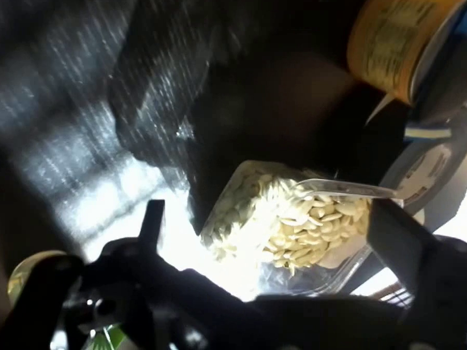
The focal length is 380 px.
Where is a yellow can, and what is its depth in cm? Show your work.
Location: (410, 10)
Edges: (366, 2), (441, 47)
Size in pixels = √((441 - 366)² + (47 - 2)²) = 87 px
True size ≈ 6.2 cm
Distance = focal length · true size / size in pixels = 380 · 6.2 / 87 = 27.1 cm
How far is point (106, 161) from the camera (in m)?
0.250
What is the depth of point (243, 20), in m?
0.241
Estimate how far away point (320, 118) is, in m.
0.339
